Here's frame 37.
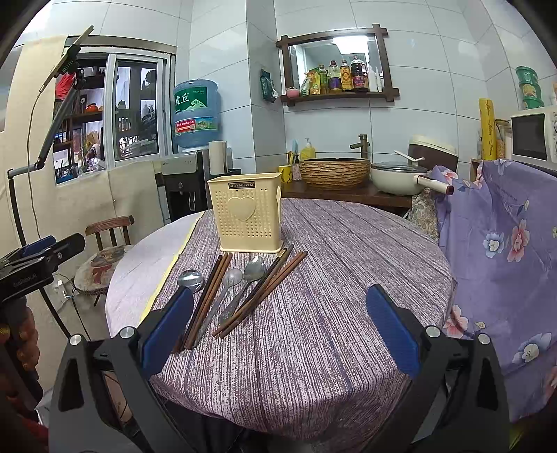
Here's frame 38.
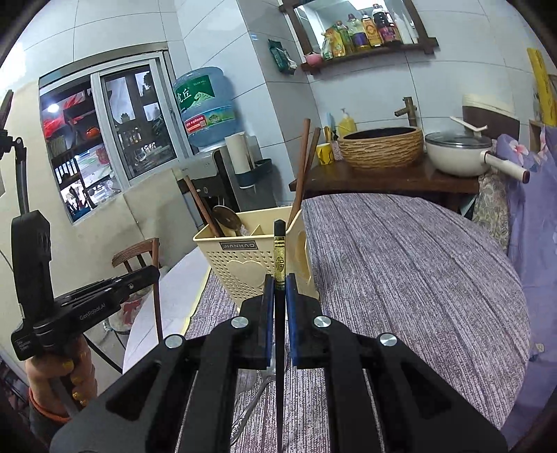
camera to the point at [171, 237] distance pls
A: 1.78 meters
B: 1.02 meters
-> B
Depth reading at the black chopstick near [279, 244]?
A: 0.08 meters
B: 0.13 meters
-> B
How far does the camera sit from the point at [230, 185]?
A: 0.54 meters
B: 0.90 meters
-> B
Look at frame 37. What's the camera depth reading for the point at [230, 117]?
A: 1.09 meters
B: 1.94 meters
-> A
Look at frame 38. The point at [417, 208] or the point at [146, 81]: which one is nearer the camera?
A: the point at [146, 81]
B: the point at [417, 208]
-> B
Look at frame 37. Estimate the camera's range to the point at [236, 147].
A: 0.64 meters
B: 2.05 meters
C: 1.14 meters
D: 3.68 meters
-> C
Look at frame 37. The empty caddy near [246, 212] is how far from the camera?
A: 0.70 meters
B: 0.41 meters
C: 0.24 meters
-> B
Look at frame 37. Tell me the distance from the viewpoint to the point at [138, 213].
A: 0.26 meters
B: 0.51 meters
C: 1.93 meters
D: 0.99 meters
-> D
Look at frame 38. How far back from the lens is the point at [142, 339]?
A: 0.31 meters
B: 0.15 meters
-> A
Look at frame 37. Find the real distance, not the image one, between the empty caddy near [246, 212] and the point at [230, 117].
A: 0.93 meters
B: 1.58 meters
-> A
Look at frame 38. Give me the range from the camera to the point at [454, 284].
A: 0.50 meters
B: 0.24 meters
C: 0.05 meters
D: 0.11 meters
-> B
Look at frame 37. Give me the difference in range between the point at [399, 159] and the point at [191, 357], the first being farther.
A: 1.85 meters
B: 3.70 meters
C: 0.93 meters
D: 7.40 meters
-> C
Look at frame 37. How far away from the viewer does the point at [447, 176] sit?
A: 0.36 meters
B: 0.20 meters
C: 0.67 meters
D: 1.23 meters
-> C
